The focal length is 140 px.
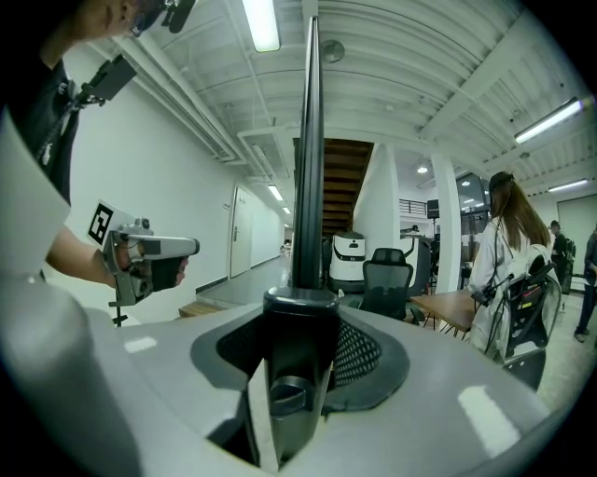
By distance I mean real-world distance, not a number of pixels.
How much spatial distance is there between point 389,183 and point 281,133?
1.643 m

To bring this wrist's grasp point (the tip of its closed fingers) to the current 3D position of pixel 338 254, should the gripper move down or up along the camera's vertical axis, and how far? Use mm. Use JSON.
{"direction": "down", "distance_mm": 289}

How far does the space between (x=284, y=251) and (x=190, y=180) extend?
366.5 cm

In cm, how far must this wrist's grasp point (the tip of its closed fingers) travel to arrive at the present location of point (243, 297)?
238.9

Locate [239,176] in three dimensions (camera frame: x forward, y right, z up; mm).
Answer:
(2879, -1363, 1332)

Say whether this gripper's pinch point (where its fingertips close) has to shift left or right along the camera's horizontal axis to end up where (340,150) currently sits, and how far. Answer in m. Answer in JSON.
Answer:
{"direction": "right", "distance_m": 0.658}

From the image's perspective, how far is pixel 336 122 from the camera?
1.458m

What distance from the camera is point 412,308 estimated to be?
1.009 m

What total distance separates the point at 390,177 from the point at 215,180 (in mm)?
2768

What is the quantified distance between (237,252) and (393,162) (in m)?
3.431

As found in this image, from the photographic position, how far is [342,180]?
2.672 metres

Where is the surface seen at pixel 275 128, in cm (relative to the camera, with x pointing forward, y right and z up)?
(152.8, -31.1, 138.0)

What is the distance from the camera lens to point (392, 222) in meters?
1.692

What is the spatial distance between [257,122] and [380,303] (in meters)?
2.776

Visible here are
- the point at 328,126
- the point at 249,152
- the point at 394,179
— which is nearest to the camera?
the point at 328,126

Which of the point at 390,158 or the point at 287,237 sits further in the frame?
the point at 287,237

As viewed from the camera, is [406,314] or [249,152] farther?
[249,152]

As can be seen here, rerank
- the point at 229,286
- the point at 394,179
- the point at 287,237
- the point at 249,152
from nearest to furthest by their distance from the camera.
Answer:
the point at 394,179 → the point at 249,152 → the point at 229,286 → the point at 287,237

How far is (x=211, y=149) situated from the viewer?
1.725 meters

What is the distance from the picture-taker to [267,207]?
445.1 cm

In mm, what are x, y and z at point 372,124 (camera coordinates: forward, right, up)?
(1445, 960, 1474)

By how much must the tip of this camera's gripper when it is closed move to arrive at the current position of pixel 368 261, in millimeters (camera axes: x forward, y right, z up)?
(1319, 757, -227)

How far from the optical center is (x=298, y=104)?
1361 mm

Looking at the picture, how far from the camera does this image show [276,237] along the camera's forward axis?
5122 millimetres

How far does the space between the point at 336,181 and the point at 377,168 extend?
86.3 centimetres

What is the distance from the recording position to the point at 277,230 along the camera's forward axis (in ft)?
16.753
